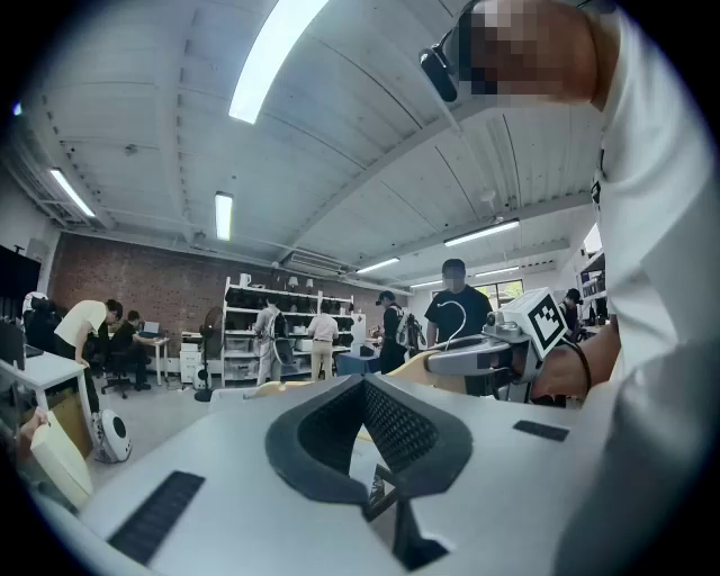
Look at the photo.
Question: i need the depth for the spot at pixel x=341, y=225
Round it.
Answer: 3.05 m

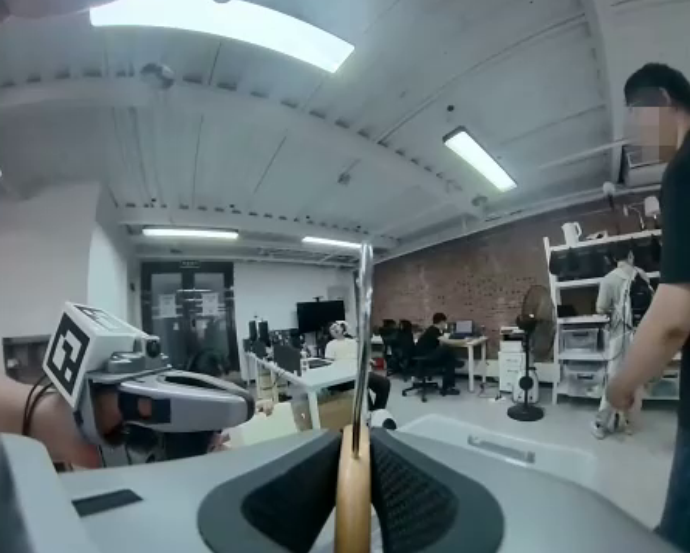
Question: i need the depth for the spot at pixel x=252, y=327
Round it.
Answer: 4.36 m

